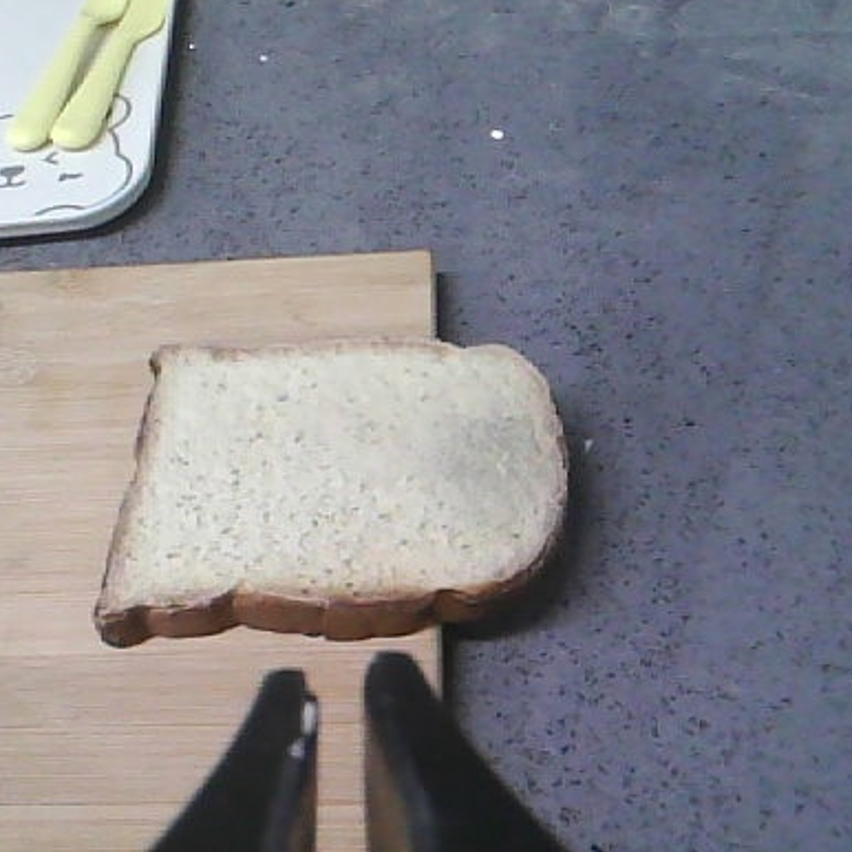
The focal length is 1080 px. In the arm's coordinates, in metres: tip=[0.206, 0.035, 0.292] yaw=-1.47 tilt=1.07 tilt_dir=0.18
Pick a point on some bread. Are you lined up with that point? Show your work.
Bread: pixel (343, 488)
Where the gripper would land if it went straight down: (356, 745)
Gap right in the image: about -0.024 m
Gap up in the image: about 0.156 m
Image right, in the arm's axes = (cos(yaw), sin(yaw)) = (cos(-1.47), sin(-1.47)) = (0.101, -0.995)
Image up, in the arm's axes = (-sin(yaw), cos(yaw)) = (0.995, 0.101)
Move = gap right * image right + gap up * image up = -0.024 * (0.101, -0.995) + 0.156 * (0.995, 0.101) = (0.153, 0.040) m
New position = tip + move = (0.206, 0.035) + (0.153, 0.040) = (0.359, 0.075) m
Distance to move = sqrt(0.153^2 + 0.040^2) = 0.158 m
Lined up (within 0.02 m)? 0.158 >= 0.02, so no
